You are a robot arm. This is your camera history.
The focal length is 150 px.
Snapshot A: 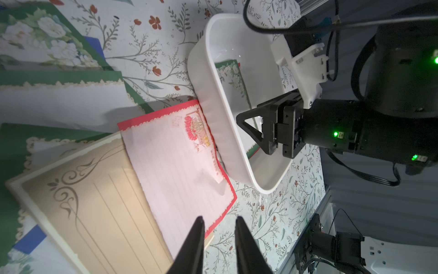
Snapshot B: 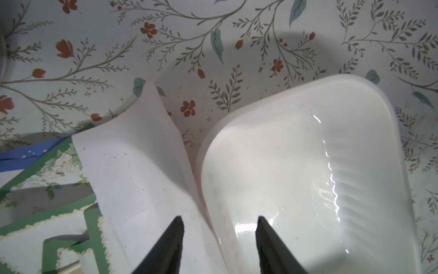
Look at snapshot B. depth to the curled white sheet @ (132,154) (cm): 16
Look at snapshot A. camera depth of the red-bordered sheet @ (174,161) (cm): 19
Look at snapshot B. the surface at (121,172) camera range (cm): 16
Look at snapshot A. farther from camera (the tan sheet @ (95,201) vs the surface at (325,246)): surface at (325,246)
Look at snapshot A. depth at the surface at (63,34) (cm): 13
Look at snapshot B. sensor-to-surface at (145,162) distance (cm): 16
